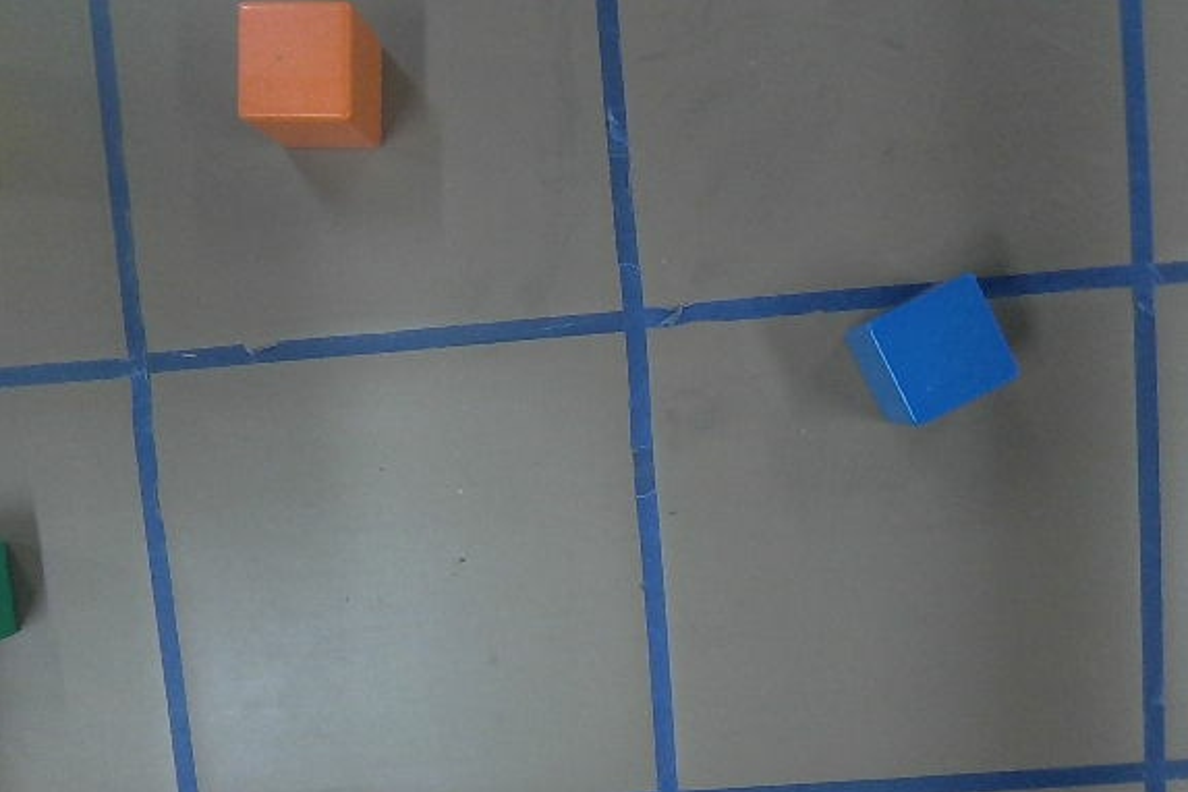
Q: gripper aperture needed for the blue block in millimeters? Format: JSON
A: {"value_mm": 61}
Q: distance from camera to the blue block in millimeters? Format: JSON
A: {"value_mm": 404}
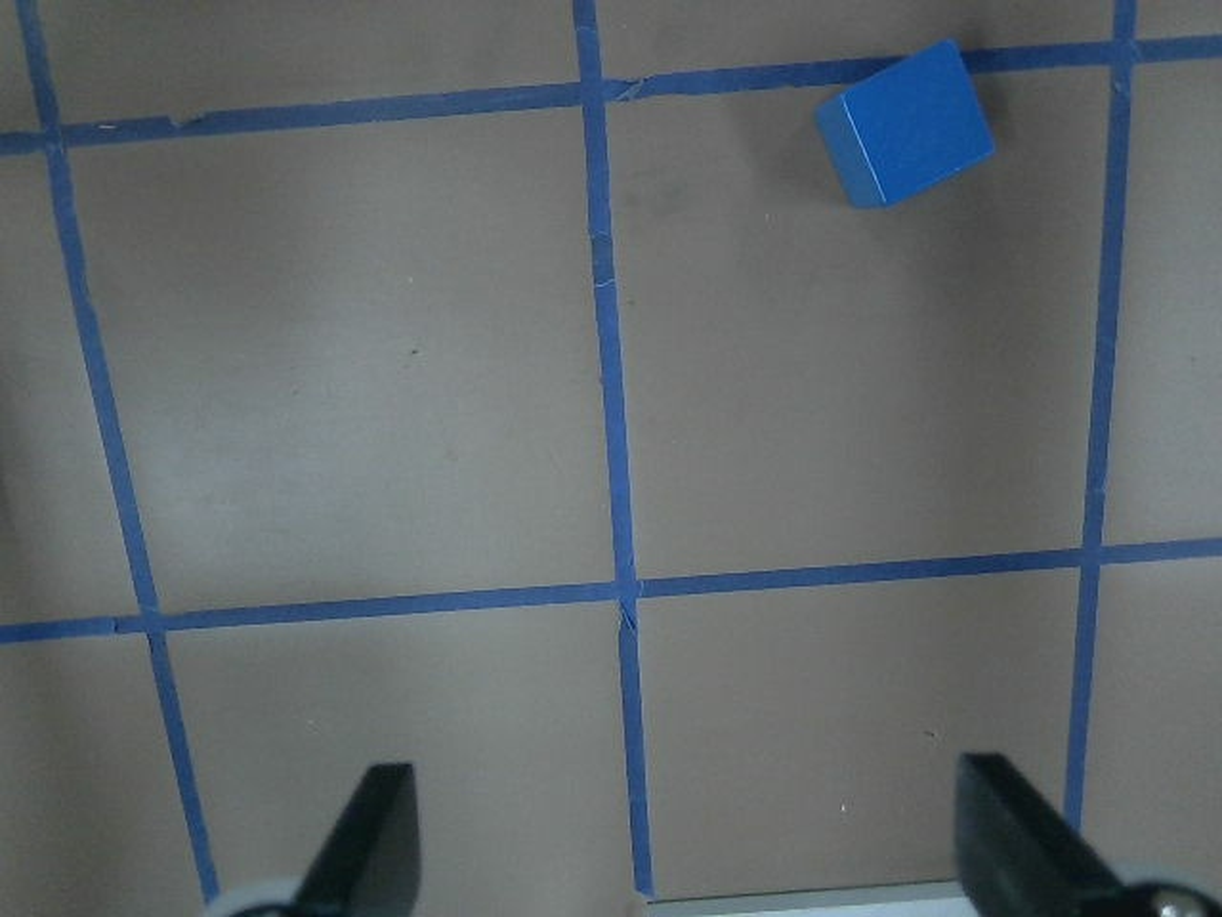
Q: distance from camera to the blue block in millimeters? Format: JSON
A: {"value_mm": 352}
